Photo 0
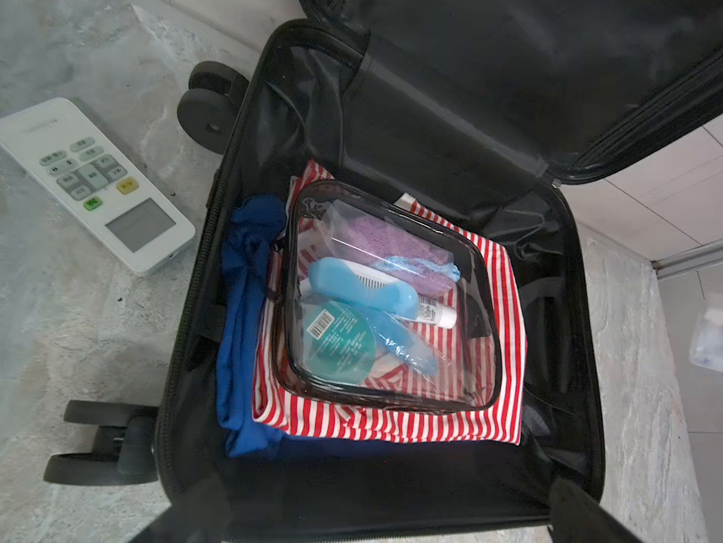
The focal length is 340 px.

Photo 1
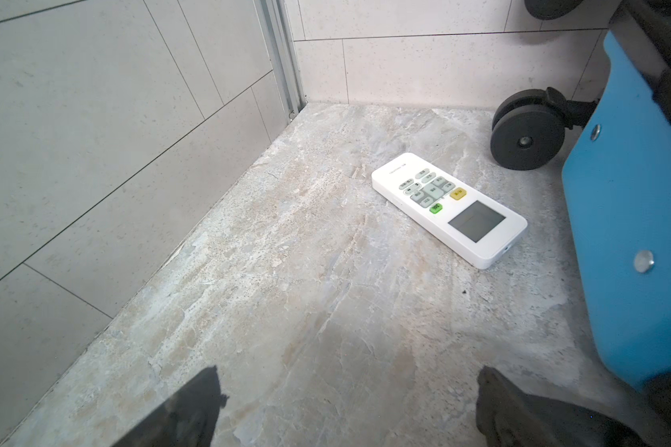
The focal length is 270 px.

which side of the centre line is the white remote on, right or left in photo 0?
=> left
